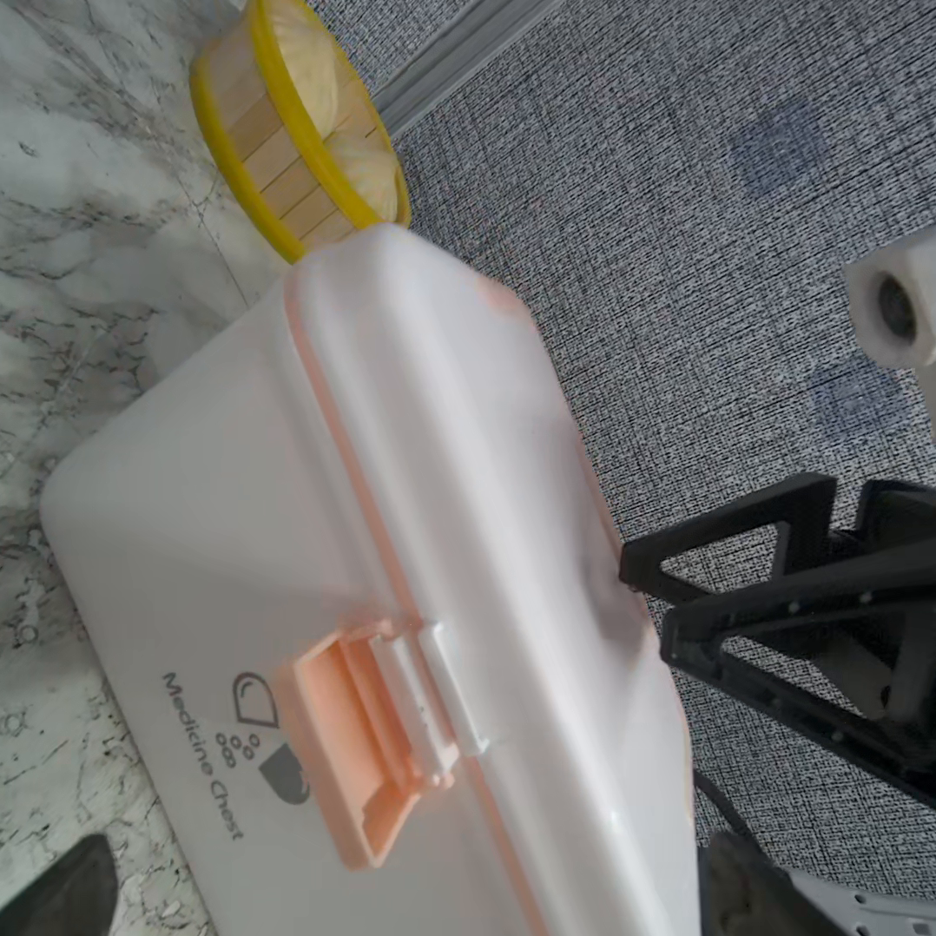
Q: Give the distance from the end effector fingertips to the lid at (x=512, y=692). (Unit: cm) A rough figure will do. Digits only.
A: 5
